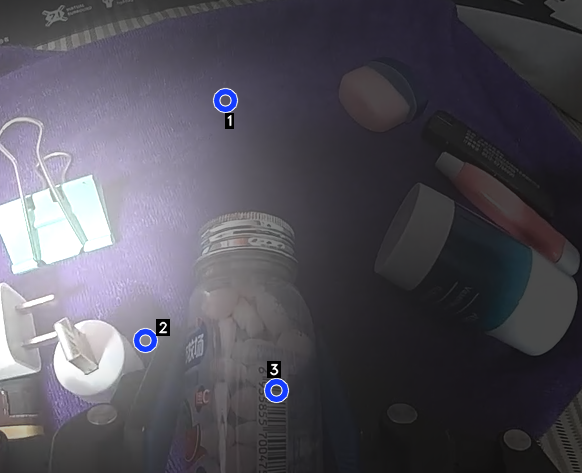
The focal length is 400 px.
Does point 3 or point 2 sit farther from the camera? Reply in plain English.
Point 2, it's more distant.
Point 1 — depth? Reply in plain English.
Somewhere near 17.6 centimeters.
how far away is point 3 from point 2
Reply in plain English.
Straight line: 5.5 centimeters.
